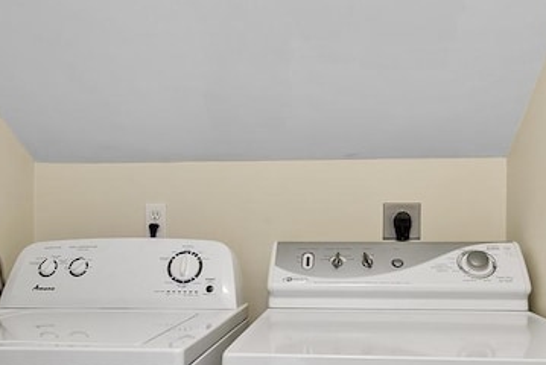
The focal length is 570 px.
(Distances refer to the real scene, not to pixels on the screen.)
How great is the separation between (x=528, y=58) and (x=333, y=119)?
52cm

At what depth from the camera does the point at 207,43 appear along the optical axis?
4.86 feet

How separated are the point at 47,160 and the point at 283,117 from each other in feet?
2.59

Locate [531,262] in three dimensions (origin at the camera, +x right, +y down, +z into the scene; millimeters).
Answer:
(678, 209, 1471)

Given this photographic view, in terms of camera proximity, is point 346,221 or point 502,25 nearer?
point 502,25

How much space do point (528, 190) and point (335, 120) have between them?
1.82ft

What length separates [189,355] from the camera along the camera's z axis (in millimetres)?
888

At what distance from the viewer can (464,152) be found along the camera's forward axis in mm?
1706

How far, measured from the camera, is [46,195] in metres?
1.88

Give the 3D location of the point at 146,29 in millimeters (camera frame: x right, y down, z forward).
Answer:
(-310, -374, 1459)

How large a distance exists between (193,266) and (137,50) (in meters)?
0.57

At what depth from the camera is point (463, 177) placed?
1.72m

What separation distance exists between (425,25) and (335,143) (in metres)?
0.45

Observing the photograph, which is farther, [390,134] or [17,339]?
[390,134]

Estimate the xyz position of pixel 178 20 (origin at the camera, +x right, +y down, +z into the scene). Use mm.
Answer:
(-227, -391, 1435)

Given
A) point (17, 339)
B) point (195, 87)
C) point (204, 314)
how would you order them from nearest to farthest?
point (17, 339) → point (204, 314) → point (195, 87)

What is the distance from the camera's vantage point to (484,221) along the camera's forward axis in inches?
67.4

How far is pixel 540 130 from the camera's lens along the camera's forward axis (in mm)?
1425

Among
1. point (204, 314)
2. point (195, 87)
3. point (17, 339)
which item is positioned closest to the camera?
point (17, 339)

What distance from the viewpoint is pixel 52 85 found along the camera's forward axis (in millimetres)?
1614

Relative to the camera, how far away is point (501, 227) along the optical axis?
171 centimetres

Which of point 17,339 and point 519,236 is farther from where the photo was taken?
point 519,236

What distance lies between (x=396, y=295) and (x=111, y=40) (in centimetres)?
97
